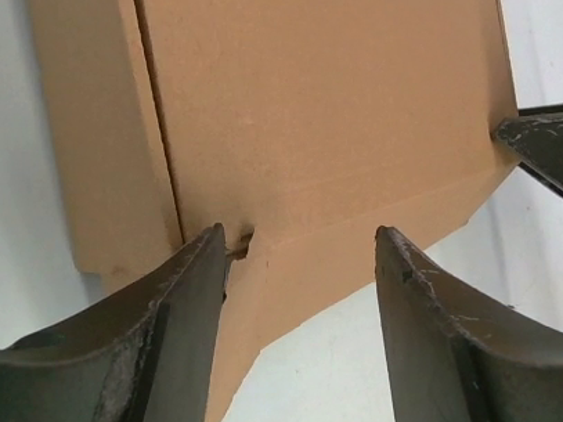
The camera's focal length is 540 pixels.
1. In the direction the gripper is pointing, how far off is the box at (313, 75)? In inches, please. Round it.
roughly 3 inches
